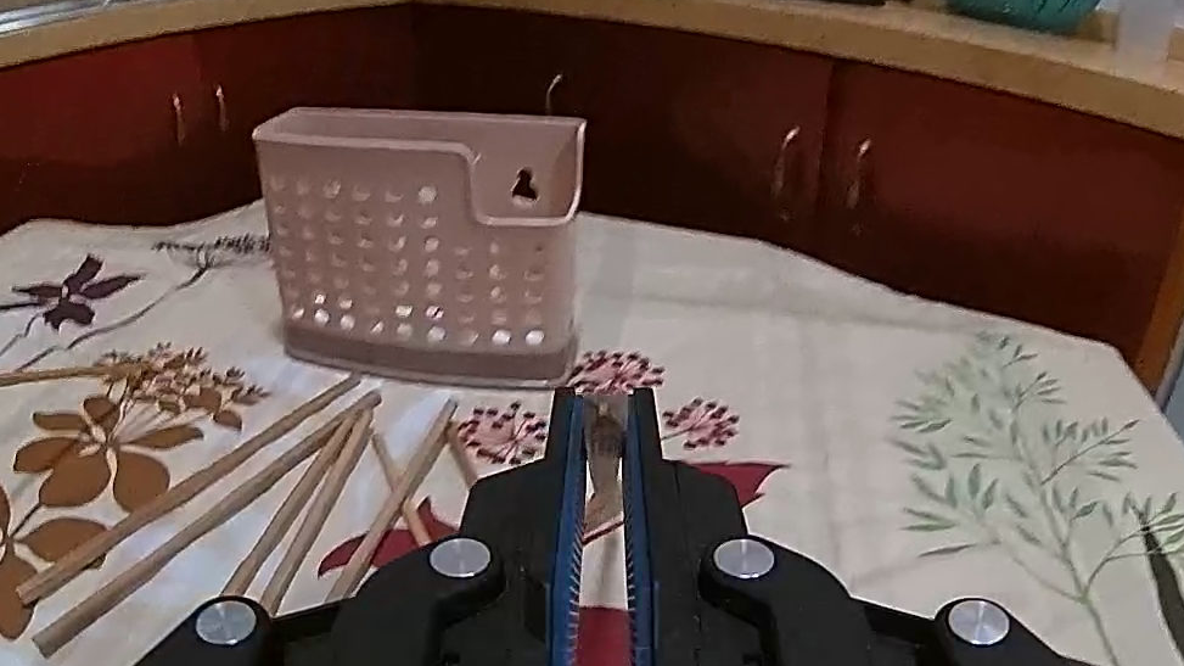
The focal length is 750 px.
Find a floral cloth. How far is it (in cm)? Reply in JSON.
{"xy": [931, 449], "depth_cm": 37.8}
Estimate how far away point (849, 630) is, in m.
0.067
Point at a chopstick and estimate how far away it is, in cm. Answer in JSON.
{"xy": [248, 449], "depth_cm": 35.3}
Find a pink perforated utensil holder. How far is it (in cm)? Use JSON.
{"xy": [424, 235], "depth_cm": 39.6}
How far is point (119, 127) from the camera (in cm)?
82.9
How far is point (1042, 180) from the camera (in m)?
0.606
